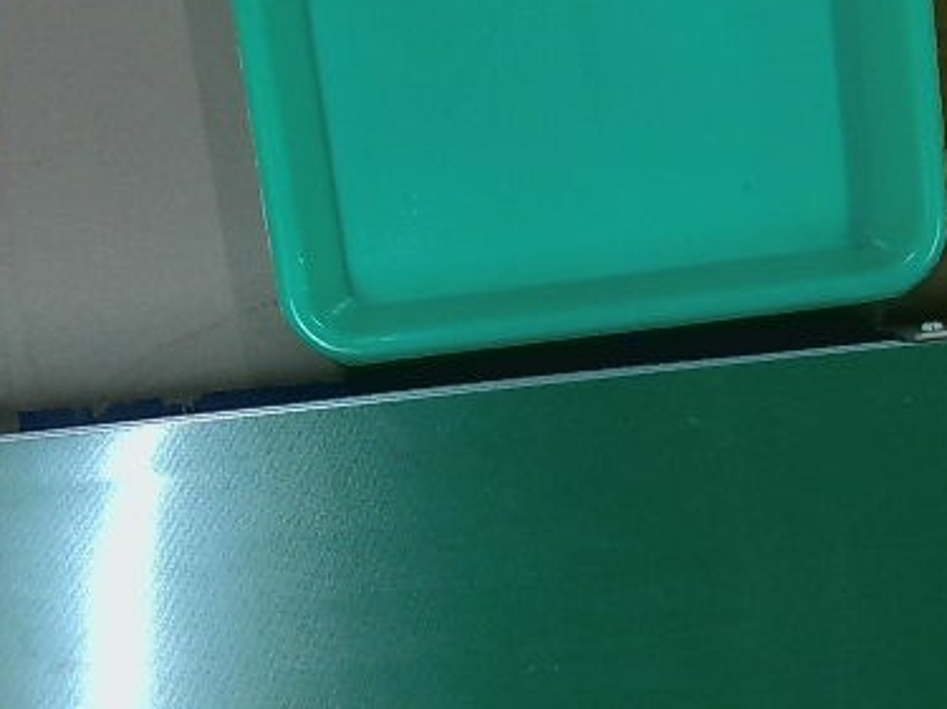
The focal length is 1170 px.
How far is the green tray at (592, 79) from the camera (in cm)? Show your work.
Real size: about 25.1 cm
Edges: (249, 97), (934, 41)
Apparent size = sqrt((934 - 249)^2 + (97 - 41)^2) = 687 px
Depth = focal length * real size / apparent size = 1170 * 25.1 / 687 = 42.7 cm
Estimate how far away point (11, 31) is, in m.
0.454
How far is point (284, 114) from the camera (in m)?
0.438
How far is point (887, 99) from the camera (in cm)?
44.3
